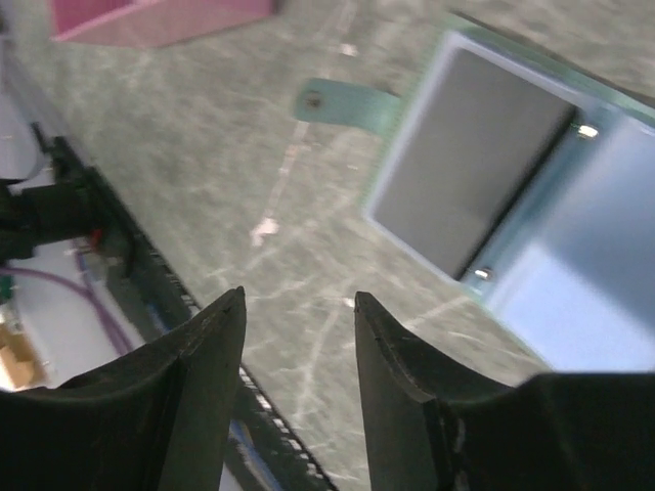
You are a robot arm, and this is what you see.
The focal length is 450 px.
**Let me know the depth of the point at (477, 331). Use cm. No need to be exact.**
Around 22 centimeters

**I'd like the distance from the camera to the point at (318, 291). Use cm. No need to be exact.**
Around 29 centimeters

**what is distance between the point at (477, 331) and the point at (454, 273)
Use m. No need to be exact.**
Around 0.04 meters

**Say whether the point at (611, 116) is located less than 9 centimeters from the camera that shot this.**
No

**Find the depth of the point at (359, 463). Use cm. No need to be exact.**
Around 30 centimeters

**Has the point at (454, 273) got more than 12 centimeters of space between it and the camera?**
Yes

